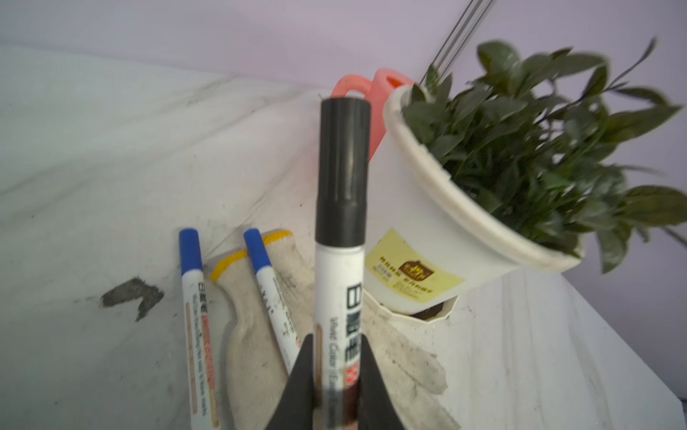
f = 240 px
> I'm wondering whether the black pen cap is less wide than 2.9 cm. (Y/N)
Y
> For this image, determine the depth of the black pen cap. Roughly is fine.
6 cm
